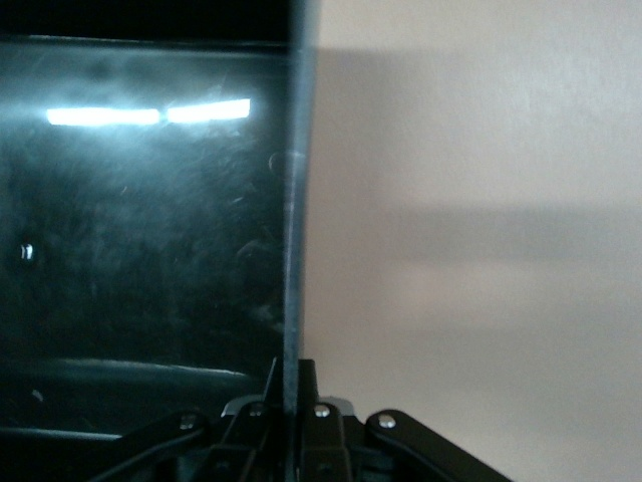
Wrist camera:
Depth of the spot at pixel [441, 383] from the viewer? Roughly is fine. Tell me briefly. Roughly 221 mm.
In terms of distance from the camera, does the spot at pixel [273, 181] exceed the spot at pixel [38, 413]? no
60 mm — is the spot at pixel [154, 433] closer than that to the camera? no
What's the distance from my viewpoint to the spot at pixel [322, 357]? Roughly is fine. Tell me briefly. Approximately 220 mm.
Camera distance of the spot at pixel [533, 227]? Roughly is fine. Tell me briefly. Looks like 201 mm.
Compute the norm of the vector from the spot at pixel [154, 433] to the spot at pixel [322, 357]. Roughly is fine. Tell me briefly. Around 123 mm, point to point.
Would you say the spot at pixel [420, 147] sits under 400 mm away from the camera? yes
